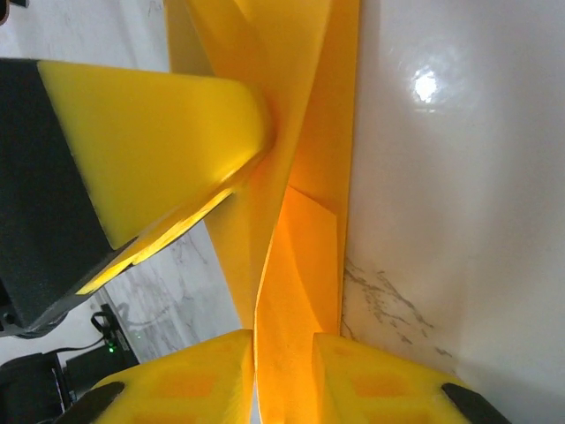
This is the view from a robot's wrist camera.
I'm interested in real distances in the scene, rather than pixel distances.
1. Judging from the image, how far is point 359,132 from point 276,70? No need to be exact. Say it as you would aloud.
Three centimetres
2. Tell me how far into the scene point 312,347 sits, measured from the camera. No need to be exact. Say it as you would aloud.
Ten centimetres
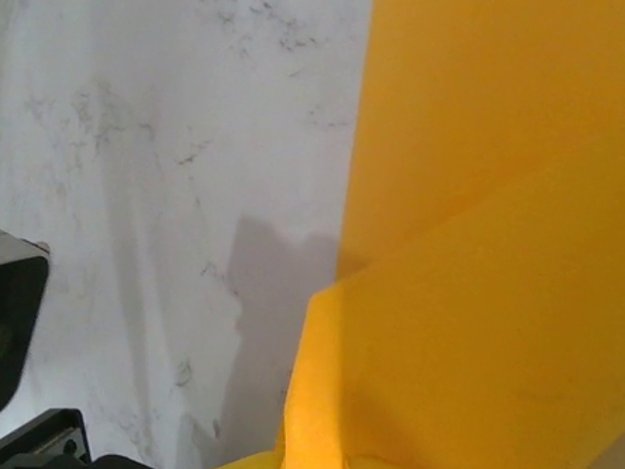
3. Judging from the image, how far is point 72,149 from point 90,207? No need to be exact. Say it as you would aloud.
Five centimetres
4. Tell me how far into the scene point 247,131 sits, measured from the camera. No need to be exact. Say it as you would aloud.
Sixteen centimetres
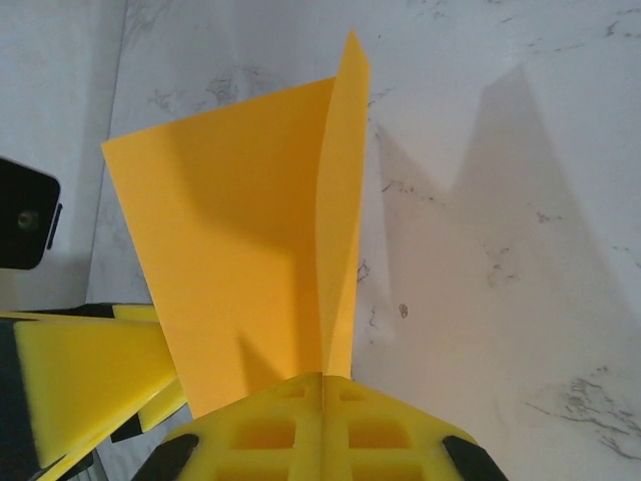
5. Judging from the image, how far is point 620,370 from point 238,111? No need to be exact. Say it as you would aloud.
Twelve centimetres
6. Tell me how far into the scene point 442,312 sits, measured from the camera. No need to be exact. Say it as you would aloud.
Thirteen centimetres
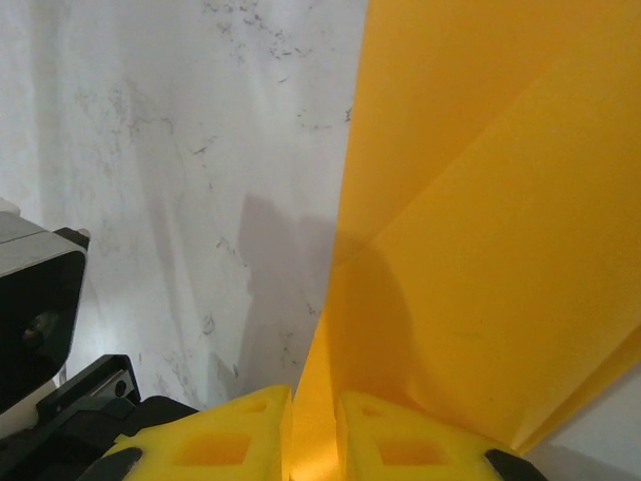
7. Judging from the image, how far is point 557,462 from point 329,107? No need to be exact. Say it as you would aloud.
Nine centimetres
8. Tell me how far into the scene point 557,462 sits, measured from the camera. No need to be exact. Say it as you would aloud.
Six centimetres
